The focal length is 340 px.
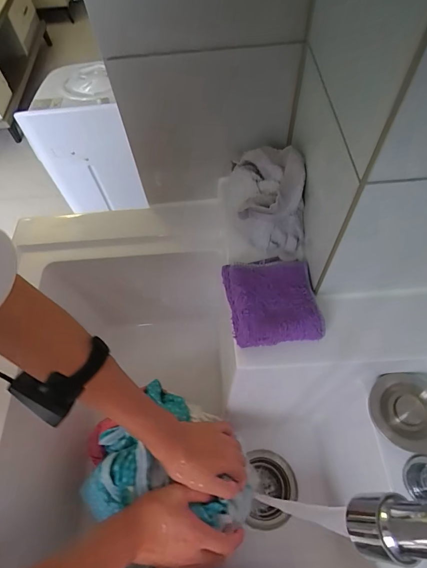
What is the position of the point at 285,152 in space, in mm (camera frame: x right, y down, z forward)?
(85, -155, 397)

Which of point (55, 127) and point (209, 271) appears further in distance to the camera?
point (55, 127)

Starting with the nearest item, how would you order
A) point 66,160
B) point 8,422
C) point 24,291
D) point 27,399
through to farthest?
point 24,291 < point 27,399 < point 8,422 < point 66,160

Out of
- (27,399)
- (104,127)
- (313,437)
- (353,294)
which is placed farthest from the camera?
(104,127)

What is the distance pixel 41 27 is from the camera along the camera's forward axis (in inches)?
83.13

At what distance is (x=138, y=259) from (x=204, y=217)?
124mm

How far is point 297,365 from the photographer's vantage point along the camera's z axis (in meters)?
0.371

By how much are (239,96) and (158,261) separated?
263 mm

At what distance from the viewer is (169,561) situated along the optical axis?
37.8 centimetres

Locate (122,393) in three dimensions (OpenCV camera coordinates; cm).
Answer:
(-10.2, 12.2, 37.4)

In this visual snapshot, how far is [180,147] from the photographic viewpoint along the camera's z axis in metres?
0.576

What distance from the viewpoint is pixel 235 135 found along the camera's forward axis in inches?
21.31

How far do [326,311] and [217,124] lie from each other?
1.068 feet

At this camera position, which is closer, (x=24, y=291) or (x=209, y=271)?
(x=24, y=291)

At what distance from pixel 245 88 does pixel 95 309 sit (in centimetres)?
44.5

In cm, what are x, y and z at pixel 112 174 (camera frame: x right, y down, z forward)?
(-25.6, -27.6, 85.0)

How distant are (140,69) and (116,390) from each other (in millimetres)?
361

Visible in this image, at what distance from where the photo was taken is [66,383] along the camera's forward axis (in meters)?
0.341

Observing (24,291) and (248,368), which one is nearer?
(24,291)

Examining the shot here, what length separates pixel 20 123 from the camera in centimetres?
74.4

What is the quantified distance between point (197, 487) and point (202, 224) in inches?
13.95

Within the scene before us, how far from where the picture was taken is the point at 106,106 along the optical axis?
2.274 feet

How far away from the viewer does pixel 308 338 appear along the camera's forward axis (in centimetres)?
36.8
